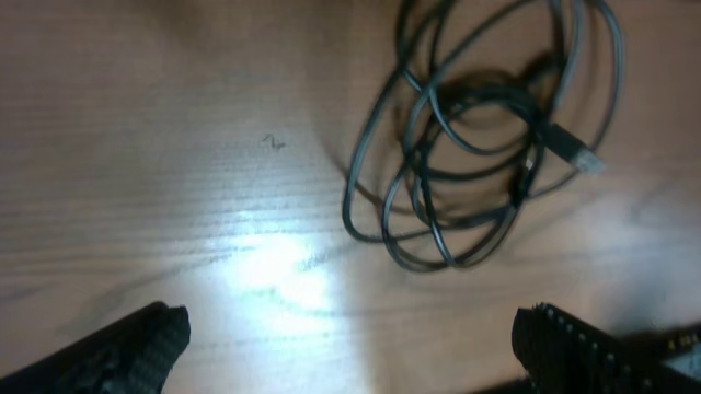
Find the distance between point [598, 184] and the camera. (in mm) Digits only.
300
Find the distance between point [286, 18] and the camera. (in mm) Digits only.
190
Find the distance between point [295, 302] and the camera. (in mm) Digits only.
256
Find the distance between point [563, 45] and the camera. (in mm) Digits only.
244
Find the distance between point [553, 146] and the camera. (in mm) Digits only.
229
